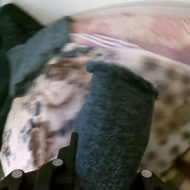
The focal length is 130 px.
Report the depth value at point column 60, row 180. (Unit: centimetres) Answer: 5.9 centimetres
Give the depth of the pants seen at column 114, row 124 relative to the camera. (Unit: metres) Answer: 0.067 metres
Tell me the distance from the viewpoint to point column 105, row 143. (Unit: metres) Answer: 0.063 metres
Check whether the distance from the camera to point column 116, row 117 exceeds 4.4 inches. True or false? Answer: false
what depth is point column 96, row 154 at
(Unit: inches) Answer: 2.4 inches
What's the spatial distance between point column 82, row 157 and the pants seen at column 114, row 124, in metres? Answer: 0.025 metres
